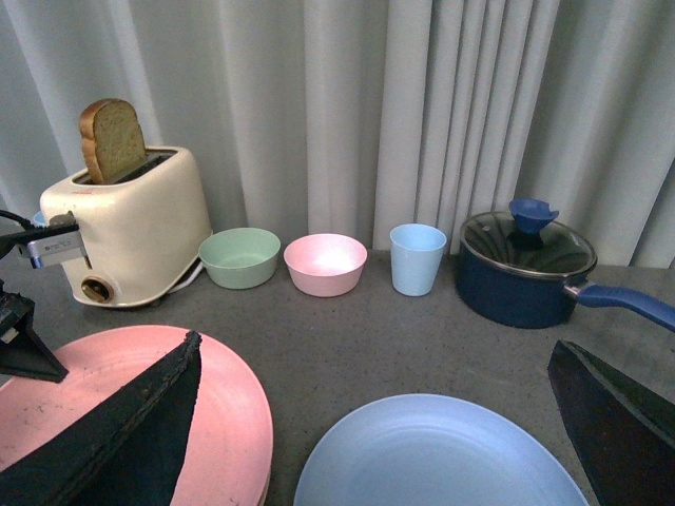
- Want the lidded pot at pixel column 524, row 276 farther from the image centre? Push it from which side, left or right?
a) right
b) left
- b) left
- From the middle of the image, which direction, right or left, should a sideways sweep go so that it meets the lidded pot at pixel column 524, row 276 on its way to the border?
a) left
b) right
- b) right
- In which direction, left or right, would the blue plate at pixel column 443, row 454 travel across the frame if it were brought toward the middle?
a) left
b) right
- a) left
